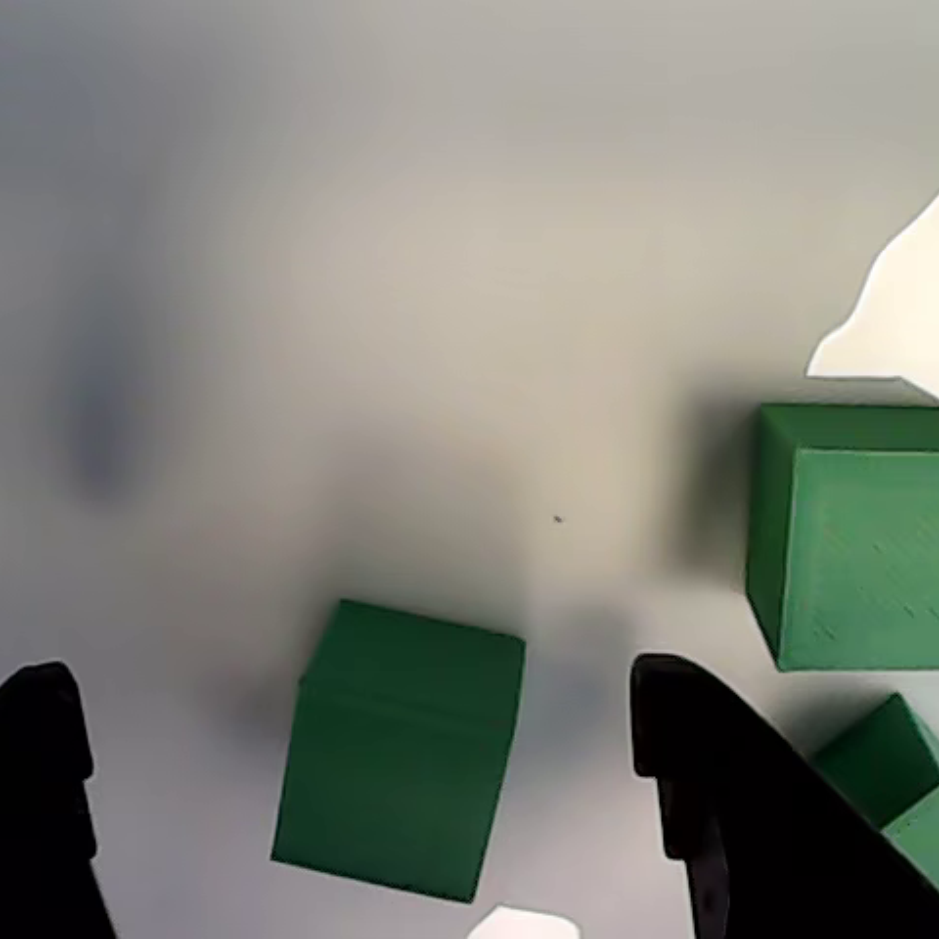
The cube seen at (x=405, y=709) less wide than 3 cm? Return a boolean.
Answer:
True
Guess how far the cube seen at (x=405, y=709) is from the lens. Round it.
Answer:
0.10 m.
